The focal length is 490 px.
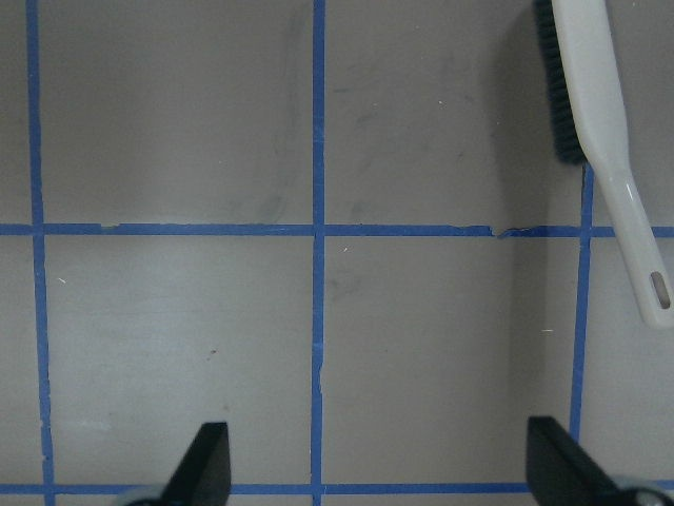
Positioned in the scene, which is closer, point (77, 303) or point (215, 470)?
point (215, 470)

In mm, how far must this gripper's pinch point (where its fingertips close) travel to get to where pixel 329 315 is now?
277

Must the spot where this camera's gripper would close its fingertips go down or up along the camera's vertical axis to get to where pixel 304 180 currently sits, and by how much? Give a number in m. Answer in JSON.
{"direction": "up", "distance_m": 0.120}

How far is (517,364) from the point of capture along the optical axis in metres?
0.443

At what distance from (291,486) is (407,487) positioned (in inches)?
4.22

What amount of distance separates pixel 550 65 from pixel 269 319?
13.04 inches

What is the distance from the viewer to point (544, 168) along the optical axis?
1.405 ft

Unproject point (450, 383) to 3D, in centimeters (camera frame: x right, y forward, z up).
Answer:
(9.7, 44.3, -12.1)

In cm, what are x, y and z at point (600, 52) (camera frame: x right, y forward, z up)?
(19.7, 37.2, 15.1)

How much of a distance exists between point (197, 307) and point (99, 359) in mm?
100

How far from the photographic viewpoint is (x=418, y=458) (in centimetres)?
44.9

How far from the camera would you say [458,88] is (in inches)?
16.56

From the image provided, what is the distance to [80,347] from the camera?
432 mm

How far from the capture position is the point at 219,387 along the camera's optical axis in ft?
1.439

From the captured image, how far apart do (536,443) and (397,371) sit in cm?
30.8

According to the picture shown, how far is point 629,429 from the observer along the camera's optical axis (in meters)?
0.452

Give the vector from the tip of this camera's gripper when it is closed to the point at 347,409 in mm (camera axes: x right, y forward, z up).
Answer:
(-8, 284, -85)

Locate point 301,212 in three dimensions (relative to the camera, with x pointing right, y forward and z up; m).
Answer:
(-0.037, 0.427, 0.033)

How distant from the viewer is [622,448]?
453 mm

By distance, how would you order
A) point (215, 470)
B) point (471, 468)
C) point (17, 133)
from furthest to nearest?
1. point (471, 468)
2. point (17, 133)
3. point (215, 470)

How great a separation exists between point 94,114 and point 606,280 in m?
0.473

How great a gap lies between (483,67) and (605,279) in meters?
0.218

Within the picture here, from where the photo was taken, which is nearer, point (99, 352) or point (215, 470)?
point (215, 470)

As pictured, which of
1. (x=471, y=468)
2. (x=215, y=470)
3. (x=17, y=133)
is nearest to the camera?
(x=215, y=470)

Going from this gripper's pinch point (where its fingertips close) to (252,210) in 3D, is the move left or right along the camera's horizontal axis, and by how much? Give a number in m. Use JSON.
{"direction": "left", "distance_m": 0.091}

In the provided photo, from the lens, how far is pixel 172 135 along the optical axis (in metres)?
0.418
